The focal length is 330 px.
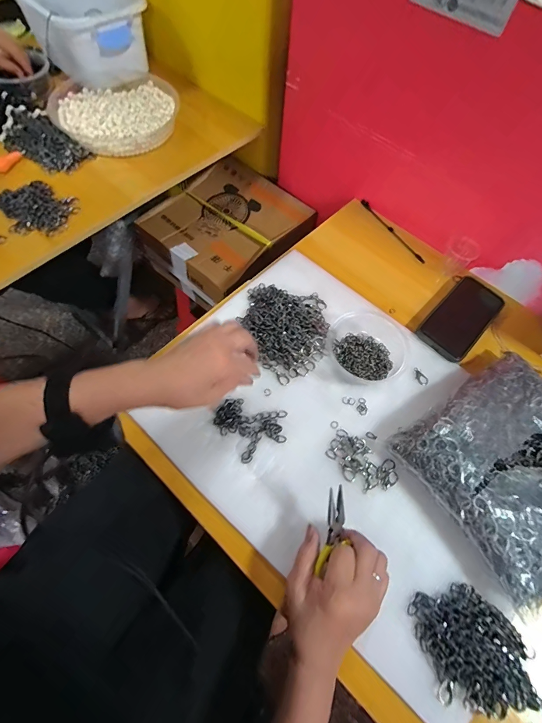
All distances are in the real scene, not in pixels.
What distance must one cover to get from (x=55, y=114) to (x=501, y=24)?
0.751m

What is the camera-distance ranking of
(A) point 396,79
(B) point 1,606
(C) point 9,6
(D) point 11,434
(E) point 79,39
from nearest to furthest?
(D) point 11,434 → (B) point 1,606 → (A) point 396,79 → (E) point 79,39 → (C) point 9,6

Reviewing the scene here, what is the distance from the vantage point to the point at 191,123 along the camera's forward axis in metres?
0.710

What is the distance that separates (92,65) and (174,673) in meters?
1.054

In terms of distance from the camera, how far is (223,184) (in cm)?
84.2

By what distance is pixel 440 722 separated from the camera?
337 mm

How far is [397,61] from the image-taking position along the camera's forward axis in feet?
1.668

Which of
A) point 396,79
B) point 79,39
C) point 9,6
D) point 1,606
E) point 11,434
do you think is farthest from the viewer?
point 9,6

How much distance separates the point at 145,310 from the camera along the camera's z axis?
44.82 inches

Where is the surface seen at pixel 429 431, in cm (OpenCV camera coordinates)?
(19.9, 8.8, 42.0)

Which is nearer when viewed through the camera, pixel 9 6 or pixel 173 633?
pixel 173 633

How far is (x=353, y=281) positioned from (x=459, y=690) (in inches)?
23.23

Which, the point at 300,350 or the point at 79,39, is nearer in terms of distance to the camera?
the point at 300,350

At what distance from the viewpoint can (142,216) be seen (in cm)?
76.5

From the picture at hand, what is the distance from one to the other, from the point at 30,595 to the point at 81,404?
22.1 cm

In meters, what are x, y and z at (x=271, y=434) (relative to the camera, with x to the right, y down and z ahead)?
(0.000, 0.098, 0.448)

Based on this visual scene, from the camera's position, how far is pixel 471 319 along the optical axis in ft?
1.932

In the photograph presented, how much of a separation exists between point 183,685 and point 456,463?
1.253 ft

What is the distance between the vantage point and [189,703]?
34.2 centimetres

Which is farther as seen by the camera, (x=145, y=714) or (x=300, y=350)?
(x=300, y=350)

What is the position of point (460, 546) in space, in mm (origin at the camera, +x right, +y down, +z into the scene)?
(227, 221, 399)

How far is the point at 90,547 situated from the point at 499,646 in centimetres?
45.2

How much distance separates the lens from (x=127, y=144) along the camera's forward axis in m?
0.634
